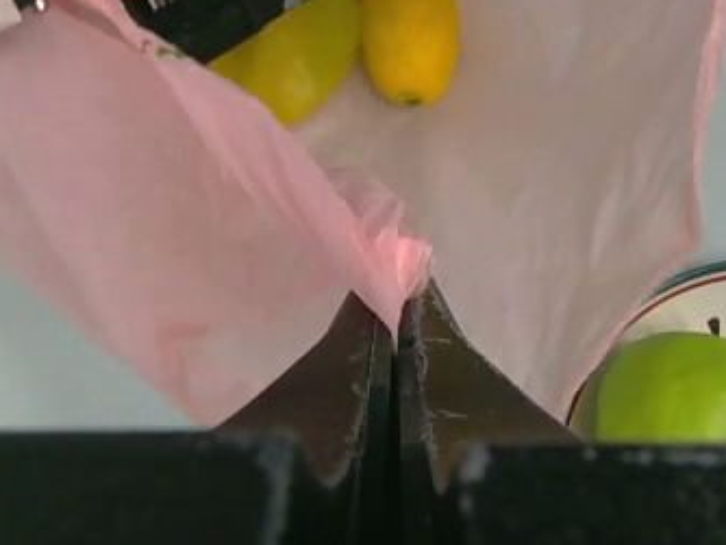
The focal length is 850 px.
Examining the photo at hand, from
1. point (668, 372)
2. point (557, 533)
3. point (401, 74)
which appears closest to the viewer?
point (557, 533)

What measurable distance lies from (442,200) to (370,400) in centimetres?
30.9

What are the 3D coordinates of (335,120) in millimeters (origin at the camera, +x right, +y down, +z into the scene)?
(-13, -73, 405)

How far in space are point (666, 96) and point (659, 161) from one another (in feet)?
0.107

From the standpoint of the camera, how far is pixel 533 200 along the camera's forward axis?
39.3 centimetres

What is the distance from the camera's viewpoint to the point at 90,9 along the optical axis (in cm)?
23.7

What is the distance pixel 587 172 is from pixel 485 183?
48 millimetres

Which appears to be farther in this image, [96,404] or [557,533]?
[96,404]

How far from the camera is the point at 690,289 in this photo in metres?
0.374

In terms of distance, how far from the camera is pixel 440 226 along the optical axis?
0.394 m

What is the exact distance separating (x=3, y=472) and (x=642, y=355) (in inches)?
12.68

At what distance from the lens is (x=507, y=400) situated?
91 mm

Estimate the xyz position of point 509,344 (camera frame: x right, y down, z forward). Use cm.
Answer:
(6.6, 3.1, 38.1)

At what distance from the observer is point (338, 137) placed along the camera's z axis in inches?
15.88

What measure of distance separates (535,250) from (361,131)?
0.100 meters

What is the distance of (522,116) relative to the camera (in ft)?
1.305

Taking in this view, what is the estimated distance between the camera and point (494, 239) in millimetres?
391

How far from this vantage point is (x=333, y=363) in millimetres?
103

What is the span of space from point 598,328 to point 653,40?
144 mm

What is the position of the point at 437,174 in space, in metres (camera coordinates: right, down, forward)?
(0.036, -0.046, 0.397)

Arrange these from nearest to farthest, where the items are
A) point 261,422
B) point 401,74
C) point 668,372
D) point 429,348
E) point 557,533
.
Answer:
point 557,533 < point 261,422 < point 429,348 < point 668,372 < point 401,74

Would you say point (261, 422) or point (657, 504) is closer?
point (657, 504)

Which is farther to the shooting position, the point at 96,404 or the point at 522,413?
the point at 96,404
